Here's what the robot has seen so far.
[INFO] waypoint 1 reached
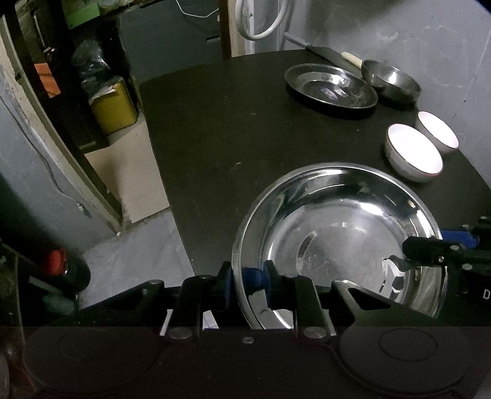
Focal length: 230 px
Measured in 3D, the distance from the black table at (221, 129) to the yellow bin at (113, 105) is 141.0 cm.
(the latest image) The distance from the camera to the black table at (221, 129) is 28.7 cm.
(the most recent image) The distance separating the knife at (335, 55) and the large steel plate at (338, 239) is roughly 50.0 cm.
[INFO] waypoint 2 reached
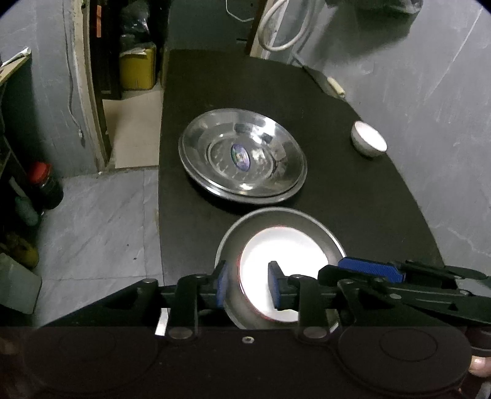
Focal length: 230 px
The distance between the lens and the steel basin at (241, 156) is 30.1 cm.
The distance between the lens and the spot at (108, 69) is 116.2 cm.
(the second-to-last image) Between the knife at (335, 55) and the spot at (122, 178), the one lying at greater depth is the spot at (122, 178).
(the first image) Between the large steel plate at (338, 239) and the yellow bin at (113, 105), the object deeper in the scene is the yellow bin.
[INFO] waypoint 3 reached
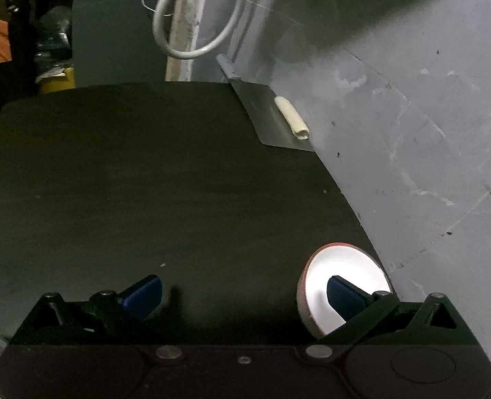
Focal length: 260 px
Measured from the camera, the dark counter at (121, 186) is 22.3 cm away.
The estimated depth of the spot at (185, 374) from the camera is 4.6 cm.
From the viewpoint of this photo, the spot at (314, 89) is 32.5 cm away.
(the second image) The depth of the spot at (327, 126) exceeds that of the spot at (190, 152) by 17.3 cm.
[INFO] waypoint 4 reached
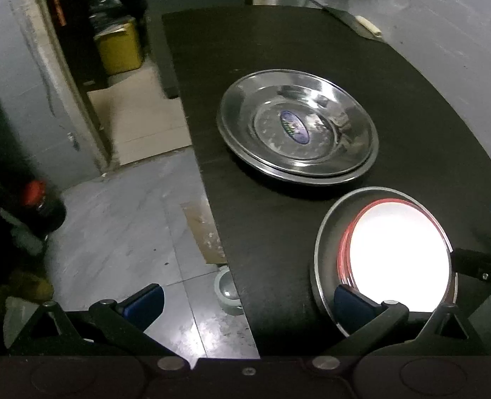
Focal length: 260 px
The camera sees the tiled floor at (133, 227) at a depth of 100.5 cm.
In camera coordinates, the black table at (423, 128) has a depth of 31.6 cm.
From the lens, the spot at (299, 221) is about 22.5 cm away.
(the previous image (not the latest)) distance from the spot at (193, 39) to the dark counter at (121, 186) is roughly 49.7 cm
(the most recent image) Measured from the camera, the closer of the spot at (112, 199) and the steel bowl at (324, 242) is the steel bowl at (324, 242).
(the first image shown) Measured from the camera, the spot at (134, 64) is 79.0 cm away.
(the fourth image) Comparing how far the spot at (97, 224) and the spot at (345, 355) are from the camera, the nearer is the spot at (345, 355).
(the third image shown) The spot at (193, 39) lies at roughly 53.7 cm from the camera.
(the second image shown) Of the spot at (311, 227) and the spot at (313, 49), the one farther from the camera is the spot at (313, 49).
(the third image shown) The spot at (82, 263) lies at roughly 16.6 cm from the camera.
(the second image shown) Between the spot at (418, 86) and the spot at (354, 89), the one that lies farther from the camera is the spot at (354, 89).
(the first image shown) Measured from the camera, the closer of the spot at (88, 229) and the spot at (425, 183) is the spot at (425, 183).
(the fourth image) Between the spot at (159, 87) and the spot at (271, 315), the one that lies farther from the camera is the spot at (159, 87).
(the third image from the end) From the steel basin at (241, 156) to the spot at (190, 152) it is 7.3 cm.
